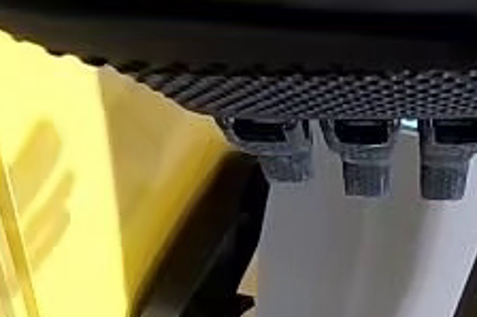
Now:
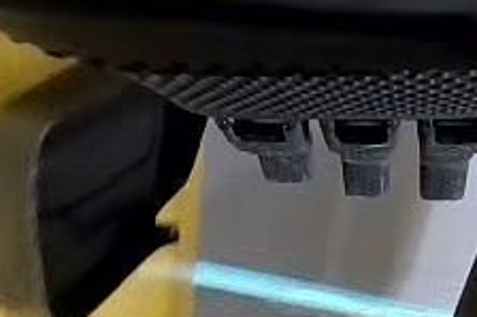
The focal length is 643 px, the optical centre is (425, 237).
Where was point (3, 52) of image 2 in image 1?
out of view
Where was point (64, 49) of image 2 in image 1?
on the gripper
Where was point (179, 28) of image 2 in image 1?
on the gripper
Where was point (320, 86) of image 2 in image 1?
on the gripper
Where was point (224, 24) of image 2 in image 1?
on the gripper
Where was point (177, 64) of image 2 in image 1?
on the gripper
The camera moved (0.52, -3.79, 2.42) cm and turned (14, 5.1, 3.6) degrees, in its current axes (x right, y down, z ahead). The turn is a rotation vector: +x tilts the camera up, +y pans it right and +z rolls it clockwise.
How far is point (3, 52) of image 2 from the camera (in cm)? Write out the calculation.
Same point in image 1: out of view, so can't triangulate
Depth by eye ~ 31.9 cm
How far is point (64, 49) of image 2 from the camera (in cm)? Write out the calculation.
Same point in image 1: it moves with the camera, so can't triangulate
Depth by eye ~ 7.8 cm
